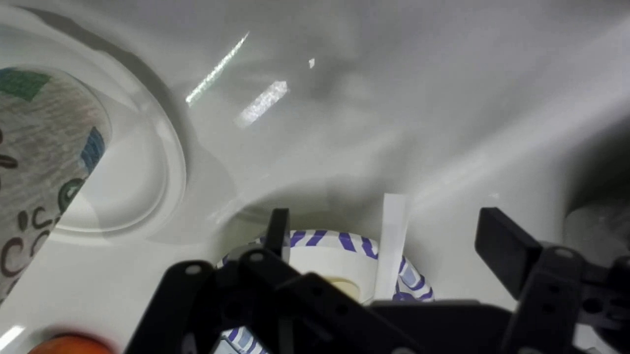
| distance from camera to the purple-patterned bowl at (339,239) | 0.220 m |
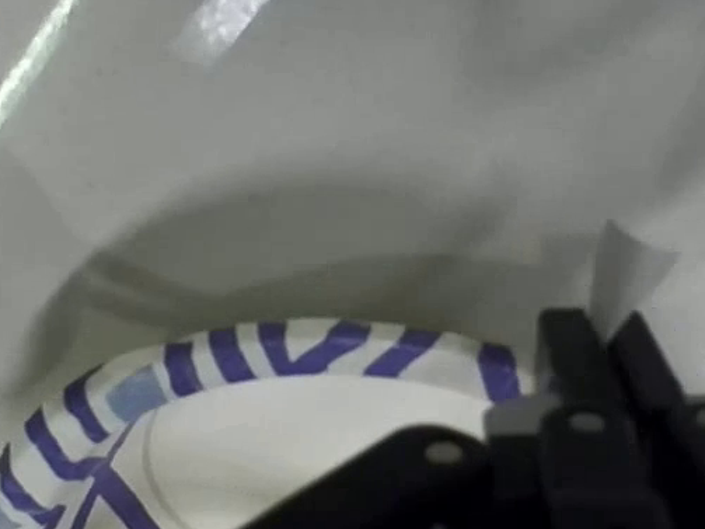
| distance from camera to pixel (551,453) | 0.120 m |
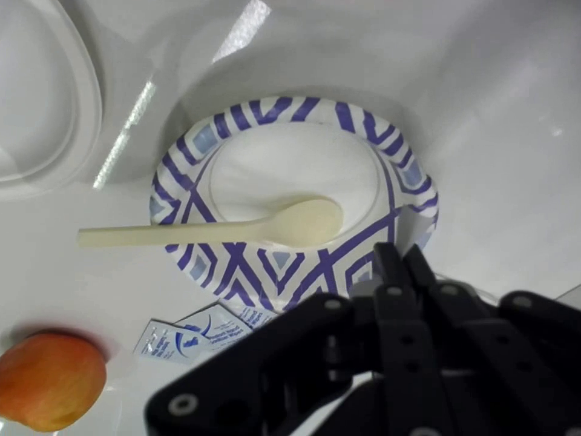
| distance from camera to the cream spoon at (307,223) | 0.283 m |
